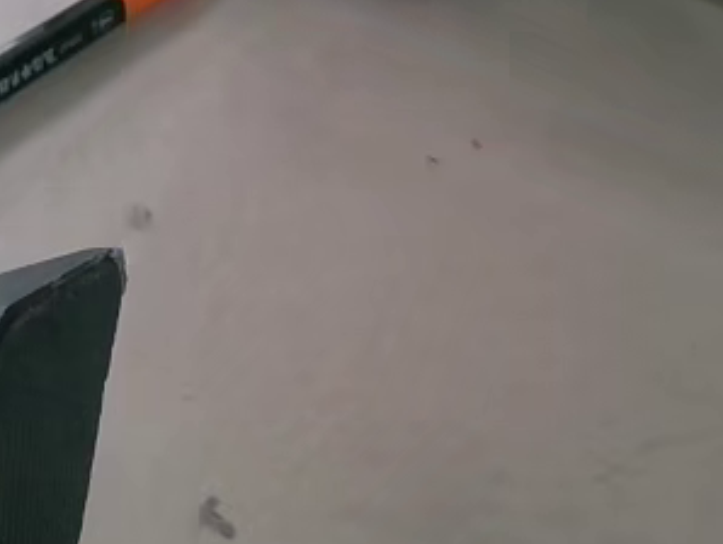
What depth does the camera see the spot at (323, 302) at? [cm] ~19.2 cm
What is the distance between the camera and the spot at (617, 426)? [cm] ~17.6 cm
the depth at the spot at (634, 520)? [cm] ~16.3 cm
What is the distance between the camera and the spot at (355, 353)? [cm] ~18.4 cm
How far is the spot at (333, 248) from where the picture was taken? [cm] ~20.2 cm
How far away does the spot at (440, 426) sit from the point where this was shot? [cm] ~17.4 cm
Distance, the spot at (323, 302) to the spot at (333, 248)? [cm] ~1.5 cm
